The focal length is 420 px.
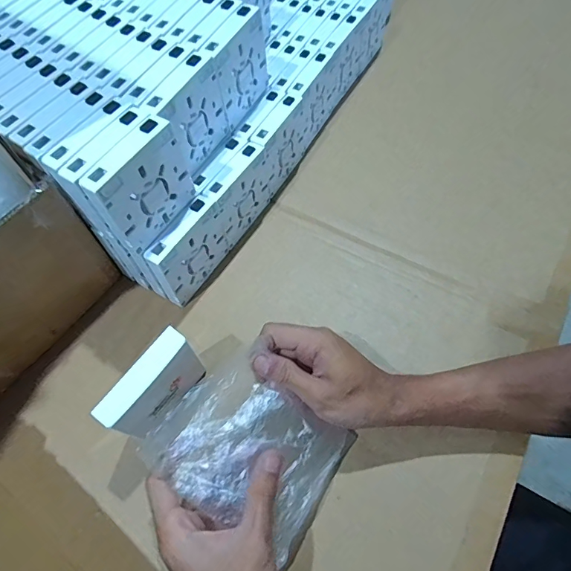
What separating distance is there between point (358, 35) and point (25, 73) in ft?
1.32

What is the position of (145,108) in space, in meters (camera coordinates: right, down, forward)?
(-0.116, -0.146, 0.343)

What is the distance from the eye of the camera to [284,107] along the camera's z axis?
46.9 cm

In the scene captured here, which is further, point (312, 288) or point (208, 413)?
point (312, 288)

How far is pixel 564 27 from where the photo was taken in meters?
0.60

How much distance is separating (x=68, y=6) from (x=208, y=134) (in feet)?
0.63

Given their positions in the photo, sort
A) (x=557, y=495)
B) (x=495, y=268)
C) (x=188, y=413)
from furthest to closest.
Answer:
(x=557, y=495)
(x=495, y=268)
(x=188, y=413)

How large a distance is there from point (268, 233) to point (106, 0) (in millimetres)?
291

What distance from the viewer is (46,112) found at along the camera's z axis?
0.35 meters

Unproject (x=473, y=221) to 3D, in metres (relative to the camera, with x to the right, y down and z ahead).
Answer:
(0.220, -0.075, 0.487)

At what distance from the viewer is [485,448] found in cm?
36.3

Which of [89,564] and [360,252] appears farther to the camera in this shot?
[360,252]

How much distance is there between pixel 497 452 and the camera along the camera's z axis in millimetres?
360

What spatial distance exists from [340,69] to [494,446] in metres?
0.48

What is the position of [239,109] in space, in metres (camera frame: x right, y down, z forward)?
(-0.050, -0.191, 0.450)

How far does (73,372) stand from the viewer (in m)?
0.42

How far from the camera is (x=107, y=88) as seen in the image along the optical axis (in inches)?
14.07

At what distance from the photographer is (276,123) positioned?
18.02 inches

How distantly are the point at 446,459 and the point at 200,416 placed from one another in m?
0.21

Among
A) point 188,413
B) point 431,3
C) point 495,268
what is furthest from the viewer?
point 431,3

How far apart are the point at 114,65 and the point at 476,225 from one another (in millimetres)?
412

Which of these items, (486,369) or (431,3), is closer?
(486,369)

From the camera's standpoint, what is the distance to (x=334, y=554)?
33.0cm
